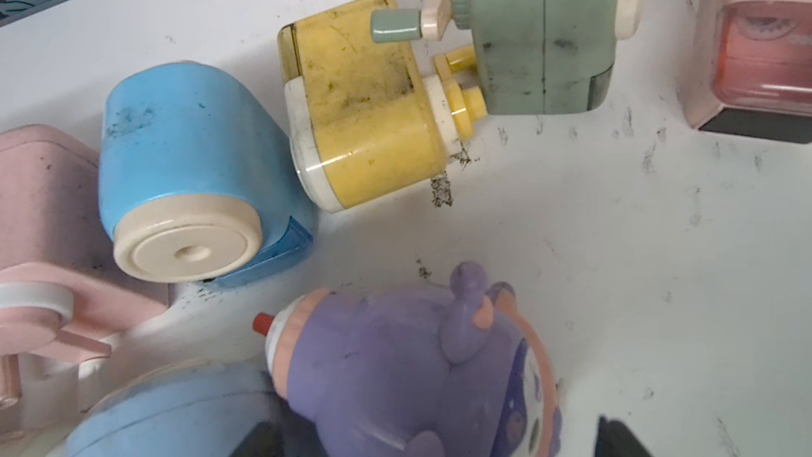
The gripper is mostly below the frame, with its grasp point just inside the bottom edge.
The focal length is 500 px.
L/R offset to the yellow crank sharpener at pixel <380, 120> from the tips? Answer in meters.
Left 0.026 m
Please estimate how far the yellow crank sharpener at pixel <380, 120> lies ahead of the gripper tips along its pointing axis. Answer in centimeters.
Roughly 13.0 cm
